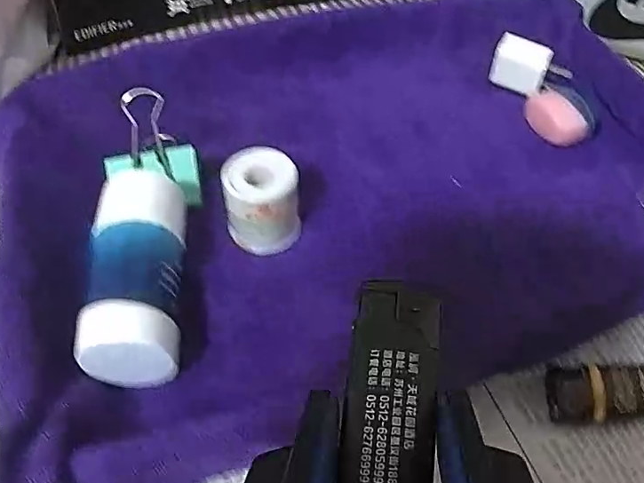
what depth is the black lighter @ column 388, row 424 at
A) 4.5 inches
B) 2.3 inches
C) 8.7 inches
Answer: A) 4.5 inches
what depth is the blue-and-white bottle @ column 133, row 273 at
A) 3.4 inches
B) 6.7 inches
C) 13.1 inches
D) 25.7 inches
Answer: B) 6.7 inches
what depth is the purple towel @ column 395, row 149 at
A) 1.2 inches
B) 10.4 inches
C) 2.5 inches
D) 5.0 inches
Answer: B) 10.4 inches
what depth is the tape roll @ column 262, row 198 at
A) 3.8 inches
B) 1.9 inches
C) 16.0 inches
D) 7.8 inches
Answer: D) 7.8 inches
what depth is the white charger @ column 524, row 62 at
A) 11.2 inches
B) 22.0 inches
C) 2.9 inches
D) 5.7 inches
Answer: A) 11.2 inches
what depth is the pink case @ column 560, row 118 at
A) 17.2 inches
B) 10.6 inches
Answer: B) 10.6 inches
